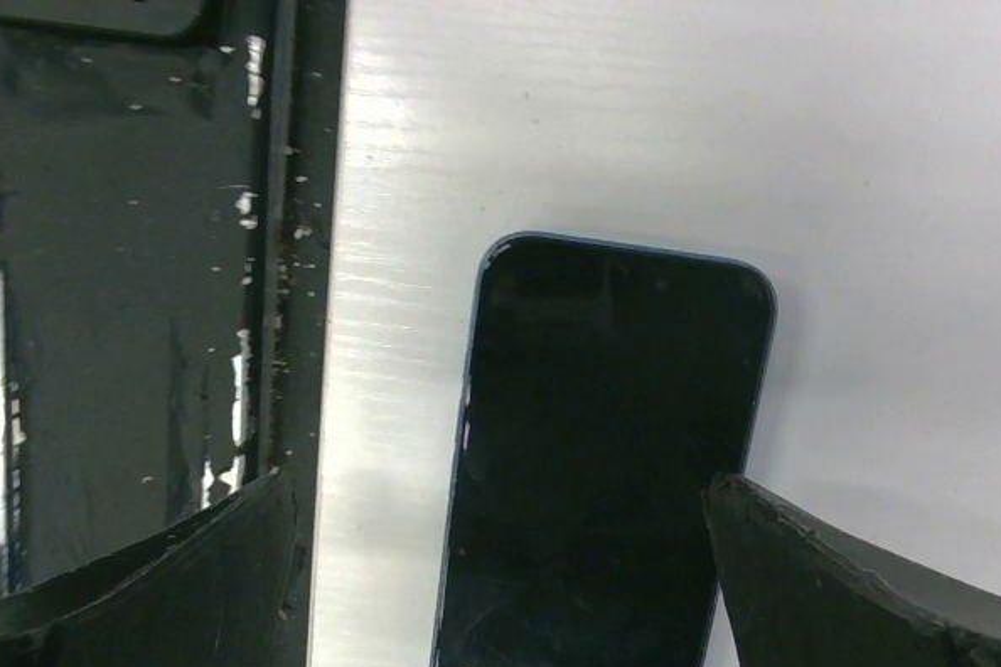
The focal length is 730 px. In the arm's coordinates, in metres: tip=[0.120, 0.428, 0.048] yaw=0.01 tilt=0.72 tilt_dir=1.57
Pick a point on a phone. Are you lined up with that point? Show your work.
Phone: pixel (619, 352)
Going straight down, the gripper lands at: (501, 453)
Gap right in the picture ≈ 0.028 m
Gap up in the picture ≈ 0.025 m
Picture right, in the arm's axes = (cos(yaw), sin(yaw)) = (cos(0.01), sin(0.01)) = (1.000, 0.010)
Picture up, in the arm's axes = (-sin(yaw), cos(yaw)) = (-0.010, 1.000)
Move = gap right × picture right + gap up × picture up = 0.028 × (1.000, 0.010) + 0.025 × (-0.010, 1.000) = (0.028, 0.025) m
Goal = tip + move = (0.120, 0.428) + (0.028, 0.025) = (0.148, 0.453) m
Length of the move = √(0.028² + 0.025²) = 0.038 m
Lined up (within 0.02 m)? 0.038 ≥ 0.02, so no
